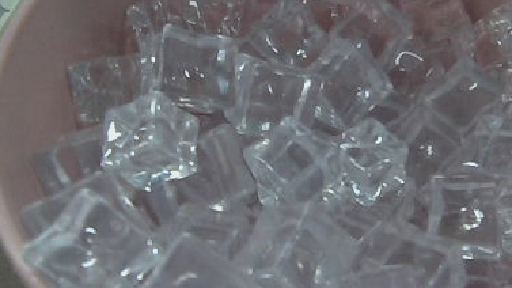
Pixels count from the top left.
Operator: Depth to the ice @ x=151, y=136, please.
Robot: Depth: 170 millimetres.
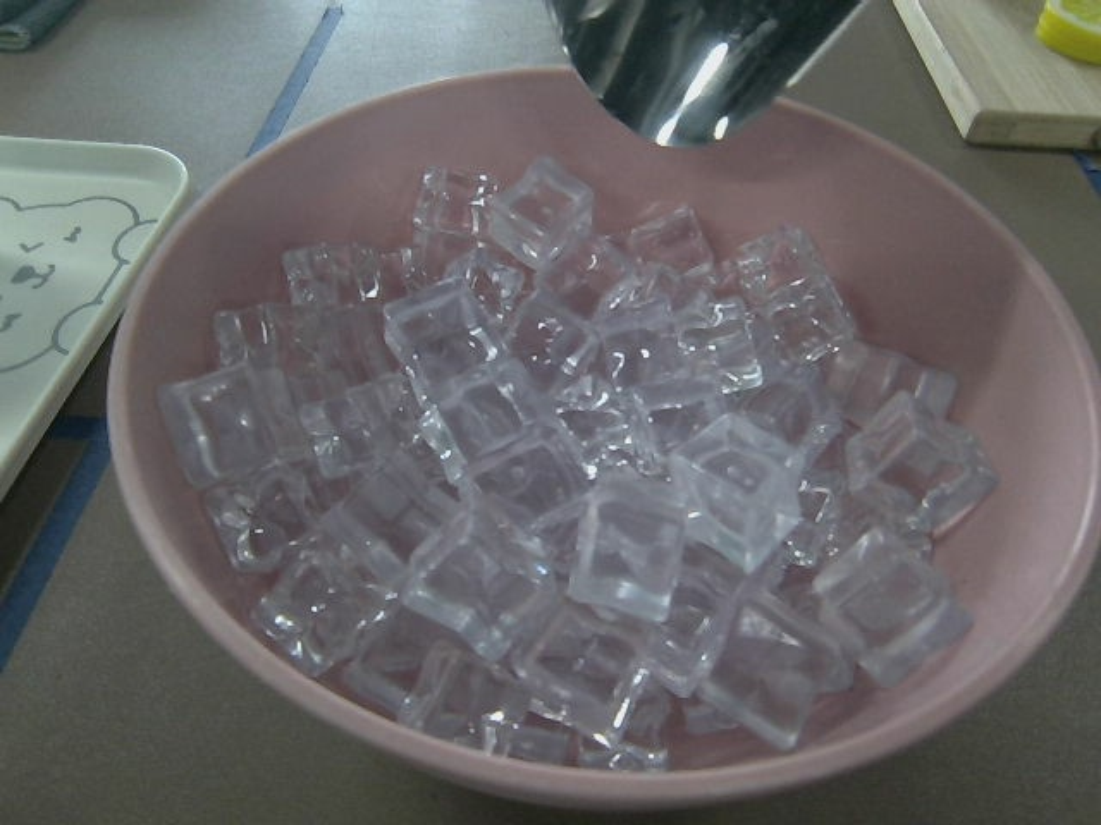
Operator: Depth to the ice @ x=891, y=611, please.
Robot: Depth: 163 millimetres.
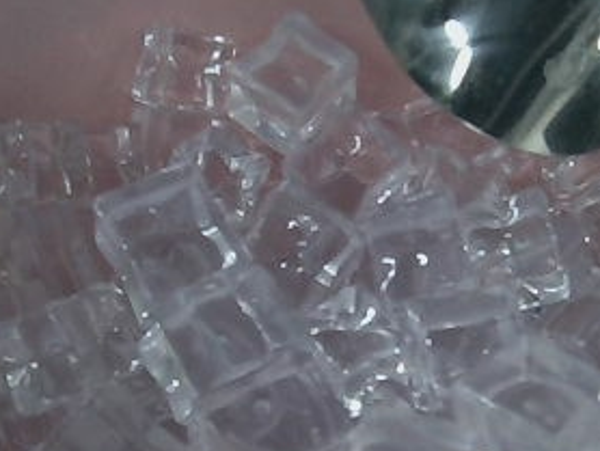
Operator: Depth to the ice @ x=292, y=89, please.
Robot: Depth: 238 millimetres.
